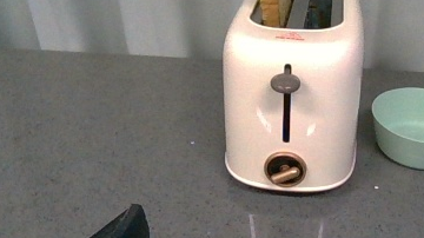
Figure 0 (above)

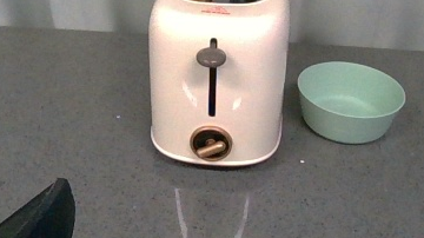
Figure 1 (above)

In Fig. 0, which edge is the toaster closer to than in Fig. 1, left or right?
right
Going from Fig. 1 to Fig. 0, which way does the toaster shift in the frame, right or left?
right
